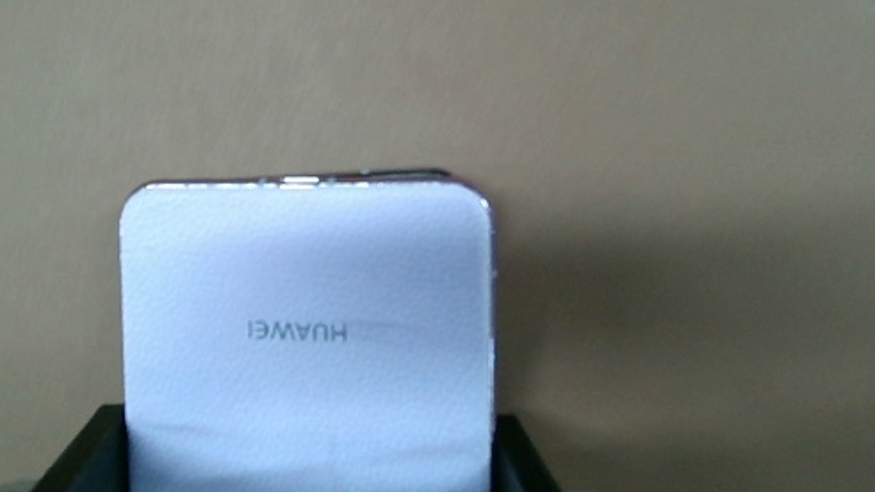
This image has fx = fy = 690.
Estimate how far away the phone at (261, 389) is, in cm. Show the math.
Real size ≈ 7.4 cm
Edges: (125, 389), (492, 389)
Size in the image = 492 − 125 = 367 px
Depth = focal length × real size / size in the image = 690 × 7.4 / 367 = 13.9 cm
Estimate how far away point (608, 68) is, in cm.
15.3
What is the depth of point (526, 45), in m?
0.15
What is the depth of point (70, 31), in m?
0.17
